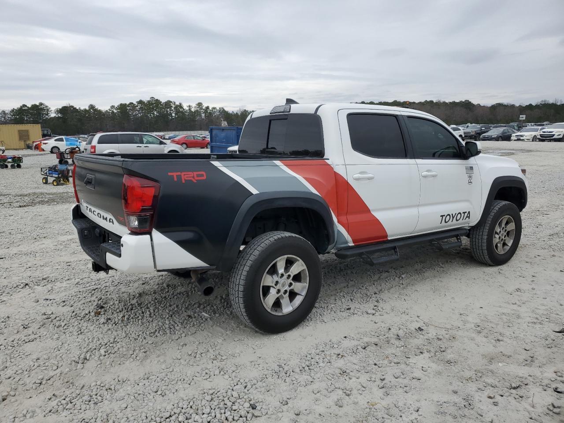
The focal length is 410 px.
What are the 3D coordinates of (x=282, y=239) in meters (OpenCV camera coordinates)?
(0.00, 0.23, 3.36)

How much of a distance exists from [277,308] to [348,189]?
1248 millimetres

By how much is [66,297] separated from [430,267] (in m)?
4.22

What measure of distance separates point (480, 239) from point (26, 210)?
919cm

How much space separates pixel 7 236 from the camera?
6734 millimetres

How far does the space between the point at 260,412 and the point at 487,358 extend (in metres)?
1.77

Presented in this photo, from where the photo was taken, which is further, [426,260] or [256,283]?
[426,260]

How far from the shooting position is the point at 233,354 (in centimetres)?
322

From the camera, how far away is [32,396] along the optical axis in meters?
2.71

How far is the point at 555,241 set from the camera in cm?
611

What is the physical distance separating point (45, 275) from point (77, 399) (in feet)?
8.87

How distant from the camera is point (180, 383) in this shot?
112 inches

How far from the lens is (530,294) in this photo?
4.25 meters

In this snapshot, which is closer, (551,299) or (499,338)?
(499,338)

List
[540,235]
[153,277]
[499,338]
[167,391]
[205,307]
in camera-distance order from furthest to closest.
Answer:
[540,235]
[153,277]
[205,307]
[499,338]
[167,391]

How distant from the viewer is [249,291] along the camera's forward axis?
321 cm

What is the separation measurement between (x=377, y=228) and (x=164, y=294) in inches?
91.0

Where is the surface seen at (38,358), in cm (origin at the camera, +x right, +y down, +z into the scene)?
(-187, 112, 314)

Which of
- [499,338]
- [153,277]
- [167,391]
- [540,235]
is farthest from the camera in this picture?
[540,235]

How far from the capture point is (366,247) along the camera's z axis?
4012 mm

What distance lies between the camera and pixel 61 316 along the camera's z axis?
12.6 feet

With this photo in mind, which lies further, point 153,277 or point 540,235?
point 540,235

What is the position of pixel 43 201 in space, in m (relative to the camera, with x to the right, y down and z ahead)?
(-6.11, -0.25, 10.54)
